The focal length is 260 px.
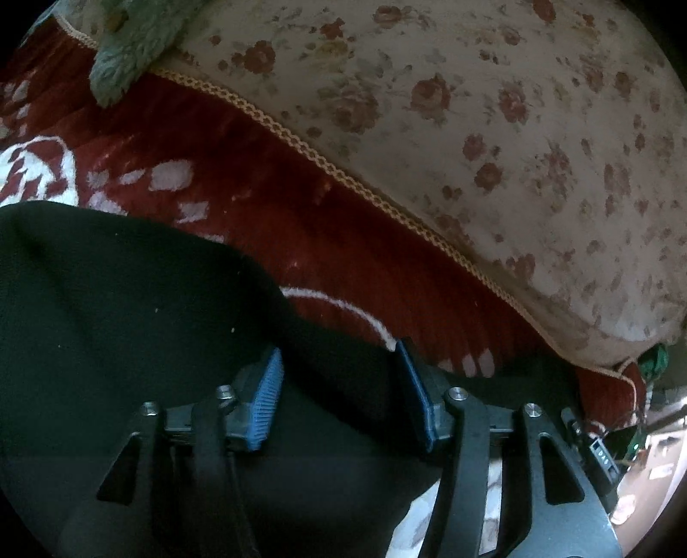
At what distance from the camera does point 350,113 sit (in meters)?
0.144

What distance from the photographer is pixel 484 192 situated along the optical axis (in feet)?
0.536

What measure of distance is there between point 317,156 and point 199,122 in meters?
0.086

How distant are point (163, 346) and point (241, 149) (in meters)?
0.124

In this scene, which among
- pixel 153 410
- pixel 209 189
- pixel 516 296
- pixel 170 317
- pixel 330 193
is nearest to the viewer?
pixel 153 410

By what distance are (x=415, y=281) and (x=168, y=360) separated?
15.8cm

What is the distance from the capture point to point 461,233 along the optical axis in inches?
7.44

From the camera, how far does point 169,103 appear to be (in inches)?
4.87

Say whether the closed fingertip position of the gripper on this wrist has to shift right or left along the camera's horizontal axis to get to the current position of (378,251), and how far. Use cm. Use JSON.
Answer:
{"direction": "right", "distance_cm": 2.5}

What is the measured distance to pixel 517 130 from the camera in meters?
0.131

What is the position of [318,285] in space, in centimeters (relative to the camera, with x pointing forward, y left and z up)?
(14.7, 1.2, -0.2)

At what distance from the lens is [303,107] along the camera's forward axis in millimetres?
145

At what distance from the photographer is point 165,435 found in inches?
2.40

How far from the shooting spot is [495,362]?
0.197 meters

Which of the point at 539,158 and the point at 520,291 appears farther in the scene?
the point at 520,291

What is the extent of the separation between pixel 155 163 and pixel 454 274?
229 mm

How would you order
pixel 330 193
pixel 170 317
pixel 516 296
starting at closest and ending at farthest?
pixel 170 317
pixel 330 193
pixel 516 296

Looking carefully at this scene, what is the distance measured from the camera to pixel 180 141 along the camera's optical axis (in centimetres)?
12.8

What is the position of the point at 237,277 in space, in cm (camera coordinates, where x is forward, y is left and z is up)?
(11.9, 4.9, 0.2)

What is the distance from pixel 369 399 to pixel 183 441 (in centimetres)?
8.0

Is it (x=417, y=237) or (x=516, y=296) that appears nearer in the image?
(x=417, y=237)

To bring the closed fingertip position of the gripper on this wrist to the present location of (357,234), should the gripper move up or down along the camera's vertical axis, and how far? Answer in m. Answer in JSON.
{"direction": "up", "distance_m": 0.065}

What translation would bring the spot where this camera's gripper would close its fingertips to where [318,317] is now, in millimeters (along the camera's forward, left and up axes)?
(10, 12, 15)

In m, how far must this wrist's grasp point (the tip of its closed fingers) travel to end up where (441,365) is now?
0.082

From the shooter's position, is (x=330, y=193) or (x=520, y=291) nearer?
(x=330, y=193)

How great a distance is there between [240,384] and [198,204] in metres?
0.100

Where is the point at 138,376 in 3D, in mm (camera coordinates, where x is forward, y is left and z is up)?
(84, 88, -41)
